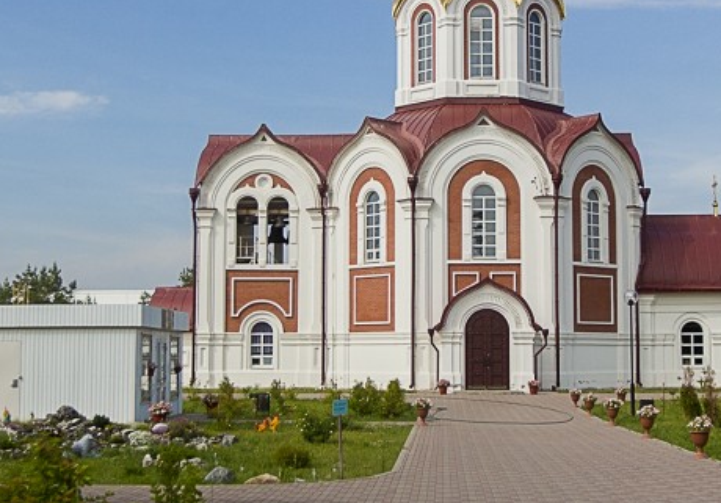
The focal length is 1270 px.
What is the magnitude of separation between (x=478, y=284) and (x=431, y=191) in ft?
11.0

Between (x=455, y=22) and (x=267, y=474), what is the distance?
28.8 meters

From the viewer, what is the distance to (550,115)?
43.5m

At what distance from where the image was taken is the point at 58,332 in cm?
2532

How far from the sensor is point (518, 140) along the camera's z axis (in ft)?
131

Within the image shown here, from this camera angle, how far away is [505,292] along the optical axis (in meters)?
39.2

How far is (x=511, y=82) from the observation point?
43.2 m

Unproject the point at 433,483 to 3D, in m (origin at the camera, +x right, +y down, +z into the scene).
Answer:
(0.94, 2.95, 16.32)

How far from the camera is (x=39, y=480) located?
23.7ft

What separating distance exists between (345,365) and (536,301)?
21.5 ft

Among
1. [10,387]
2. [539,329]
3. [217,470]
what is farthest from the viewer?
[539,329]

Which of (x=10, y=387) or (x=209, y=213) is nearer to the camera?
(x=10, y=387)

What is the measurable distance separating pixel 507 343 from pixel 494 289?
177 centimetres

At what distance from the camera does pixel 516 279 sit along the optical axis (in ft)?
130

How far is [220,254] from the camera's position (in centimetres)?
4333

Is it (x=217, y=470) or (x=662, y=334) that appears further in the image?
(x=662, y=334)

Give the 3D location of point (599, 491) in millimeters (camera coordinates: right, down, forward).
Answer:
(2885, 2883, 15249)

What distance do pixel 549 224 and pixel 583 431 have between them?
15230 millimetres

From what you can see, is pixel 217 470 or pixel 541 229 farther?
pixel 541 229

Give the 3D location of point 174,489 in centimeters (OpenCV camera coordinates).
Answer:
(-145, 187, 1024)

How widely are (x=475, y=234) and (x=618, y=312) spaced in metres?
5.36

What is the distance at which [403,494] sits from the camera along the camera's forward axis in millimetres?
15221

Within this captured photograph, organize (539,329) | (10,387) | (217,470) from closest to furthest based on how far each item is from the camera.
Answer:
(217,470) → (10,387) → (539,329)
